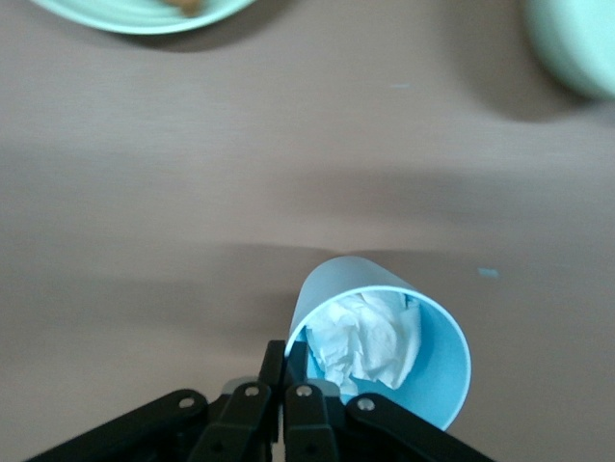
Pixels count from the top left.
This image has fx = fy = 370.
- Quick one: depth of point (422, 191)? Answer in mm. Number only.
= 235
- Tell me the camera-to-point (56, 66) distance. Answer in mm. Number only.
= 216
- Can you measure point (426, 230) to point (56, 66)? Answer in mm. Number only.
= 242
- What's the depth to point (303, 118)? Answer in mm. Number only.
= 225
